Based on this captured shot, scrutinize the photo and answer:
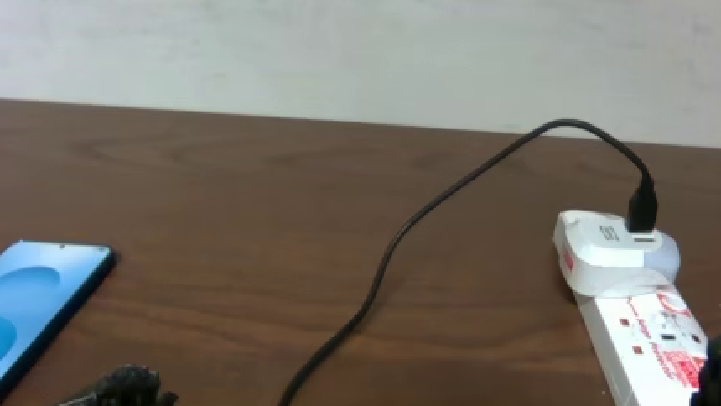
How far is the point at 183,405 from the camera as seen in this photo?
291mm

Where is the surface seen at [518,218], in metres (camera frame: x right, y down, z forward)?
(0.135, 0.013, 0.451)

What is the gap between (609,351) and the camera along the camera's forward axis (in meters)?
0.300

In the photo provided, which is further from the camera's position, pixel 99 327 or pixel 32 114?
pixel 32 114

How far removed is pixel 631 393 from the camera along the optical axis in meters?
0.271

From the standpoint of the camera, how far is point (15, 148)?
54.0 centimetres

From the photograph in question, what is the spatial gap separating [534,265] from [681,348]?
0.404 ft

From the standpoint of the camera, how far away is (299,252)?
0.406 m

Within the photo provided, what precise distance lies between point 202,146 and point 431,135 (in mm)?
237

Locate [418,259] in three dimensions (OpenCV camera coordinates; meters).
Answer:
(0.044, 0.041, 0.401)

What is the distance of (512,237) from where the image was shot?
426 millimetres

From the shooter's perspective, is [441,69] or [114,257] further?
[441,69]

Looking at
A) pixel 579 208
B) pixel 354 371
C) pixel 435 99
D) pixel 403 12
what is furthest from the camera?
pixel 435 99

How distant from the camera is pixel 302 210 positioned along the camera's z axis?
1.498 feet

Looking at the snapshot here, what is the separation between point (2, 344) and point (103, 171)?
219mm

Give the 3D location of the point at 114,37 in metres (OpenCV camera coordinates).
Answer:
(-0.262, -0.178, 0.609)

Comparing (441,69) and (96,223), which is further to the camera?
(441,69)

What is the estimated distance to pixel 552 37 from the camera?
55.3 centimetres

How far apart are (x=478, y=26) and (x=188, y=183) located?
325mm

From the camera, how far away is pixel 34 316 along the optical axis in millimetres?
335

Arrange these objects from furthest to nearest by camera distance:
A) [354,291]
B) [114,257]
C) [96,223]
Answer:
[96,223] → [114,257] → [354,291]

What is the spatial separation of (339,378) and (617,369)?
0.509 ft

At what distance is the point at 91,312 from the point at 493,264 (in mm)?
269
